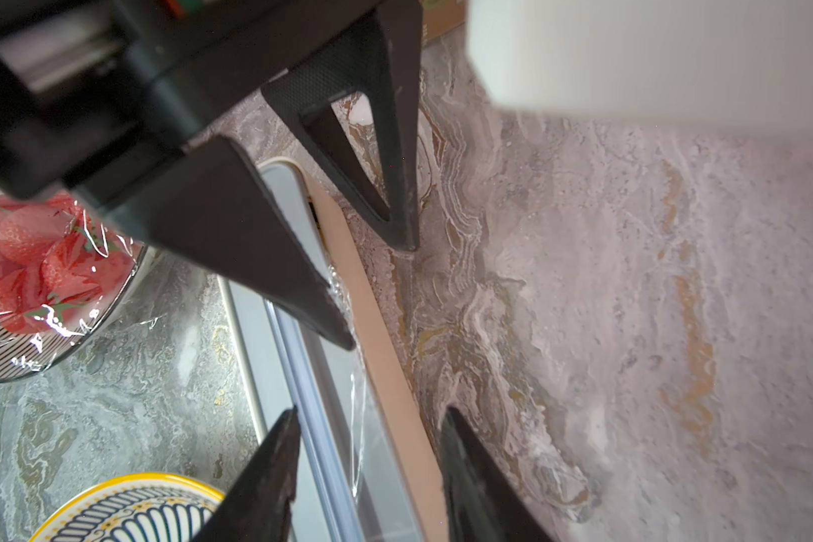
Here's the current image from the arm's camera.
The approach depth from the fingertips to the strawberry plate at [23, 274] is about 0.10 meters.
Taken left-right from the claw, the strawberry plate is located 0.20 meters left.
